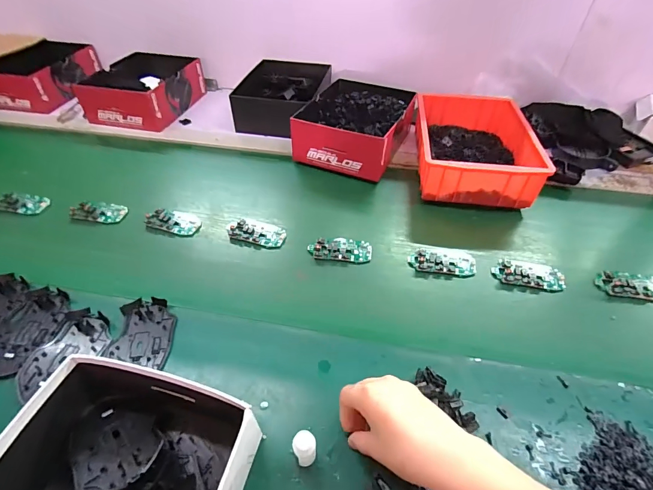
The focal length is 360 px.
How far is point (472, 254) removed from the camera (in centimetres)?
56.1

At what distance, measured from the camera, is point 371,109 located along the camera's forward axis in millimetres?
759

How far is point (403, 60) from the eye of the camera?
900mm

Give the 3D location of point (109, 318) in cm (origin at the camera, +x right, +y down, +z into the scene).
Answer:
(-28.1, 9.6, 46.1)

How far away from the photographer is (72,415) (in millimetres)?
360

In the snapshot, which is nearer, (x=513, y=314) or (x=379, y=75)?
(x=513, y=314)

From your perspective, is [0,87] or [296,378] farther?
[0,87]

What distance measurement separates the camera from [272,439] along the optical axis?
1.235 feet

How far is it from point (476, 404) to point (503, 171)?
0.373 m

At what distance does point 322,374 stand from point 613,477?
0.304 m

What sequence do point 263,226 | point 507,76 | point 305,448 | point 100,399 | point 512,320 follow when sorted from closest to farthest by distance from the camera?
point 305,448 → point 100,399 → point 512,320 → point 263,226 → point 507,76

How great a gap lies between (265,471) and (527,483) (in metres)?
0.234

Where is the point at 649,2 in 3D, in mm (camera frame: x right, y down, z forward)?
(635, -478, 701)

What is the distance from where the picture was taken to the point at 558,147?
29.91 inches

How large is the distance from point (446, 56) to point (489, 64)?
0.345 ft

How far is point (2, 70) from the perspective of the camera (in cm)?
84.2

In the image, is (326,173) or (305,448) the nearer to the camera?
(305,448)

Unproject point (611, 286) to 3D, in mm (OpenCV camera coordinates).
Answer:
(410, 60, 512)

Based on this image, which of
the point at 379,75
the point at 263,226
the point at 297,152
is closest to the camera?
the point at 263,226

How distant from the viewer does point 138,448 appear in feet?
1.092

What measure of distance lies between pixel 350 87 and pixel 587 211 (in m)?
0.687

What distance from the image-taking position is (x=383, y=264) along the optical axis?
561mm

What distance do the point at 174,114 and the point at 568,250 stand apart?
111.1 cm
